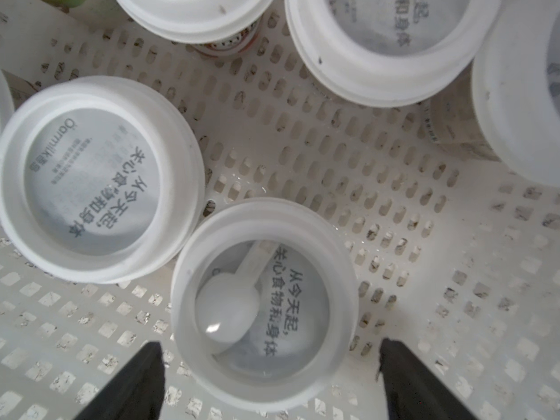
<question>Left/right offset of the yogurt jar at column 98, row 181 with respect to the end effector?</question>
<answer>6.2cm to the left</answer>
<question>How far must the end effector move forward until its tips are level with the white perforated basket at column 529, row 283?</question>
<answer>4.2cm</answer>
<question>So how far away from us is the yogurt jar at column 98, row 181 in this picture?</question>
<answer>11.0cm</answer>
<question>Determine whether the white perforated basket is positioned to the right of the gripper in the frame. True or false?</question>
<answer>true</answer>
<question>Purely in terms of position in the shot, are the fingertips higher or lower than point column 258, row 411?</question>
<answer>higher</answer>
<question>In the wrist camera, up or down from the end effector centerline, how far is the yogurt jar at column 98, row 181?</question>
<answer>4.2cm up</answer>
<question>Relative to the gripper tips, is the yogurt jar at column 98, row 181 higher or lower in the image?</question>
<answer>higher</answer>
